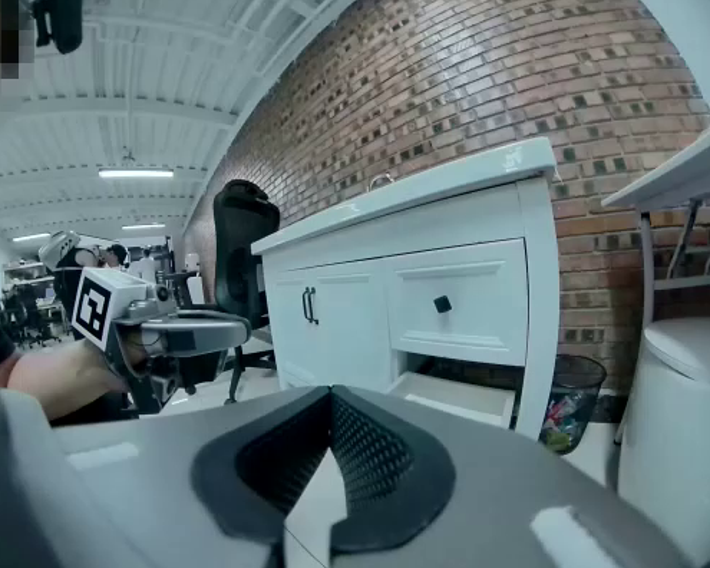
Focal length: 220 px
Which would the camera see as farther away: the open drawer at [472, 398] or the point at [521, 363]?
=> the open drawer at [472, 398]
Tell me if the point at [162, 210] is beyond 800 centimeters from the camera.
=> nope
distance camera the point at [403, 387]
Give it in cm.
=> about 49.9 centimeters
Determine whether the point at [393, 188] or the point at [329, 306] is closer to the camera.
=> the point at [393, 188]
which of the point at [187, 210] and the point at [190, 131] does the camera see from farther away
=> the point at [187, 210]
